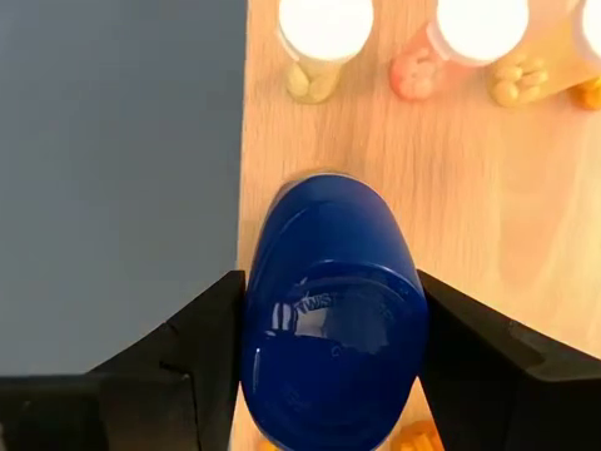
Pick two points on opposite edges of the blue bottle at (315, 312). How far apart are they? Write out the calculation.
Real size ≈ 3.8 cm
Opposite edges: (243, 312), (428, 312)
Apparent size = 428 - 243 = 185 px
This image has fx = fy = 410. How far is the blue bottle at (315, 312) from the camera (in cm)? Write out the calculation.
Distance = focal length * real size / apparent size = 410 * 3.8 / 185 = 8.4 cm
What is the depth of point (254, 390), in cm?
8.4
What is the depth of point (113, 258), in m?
0.321
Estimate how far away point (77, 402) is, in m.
0.034
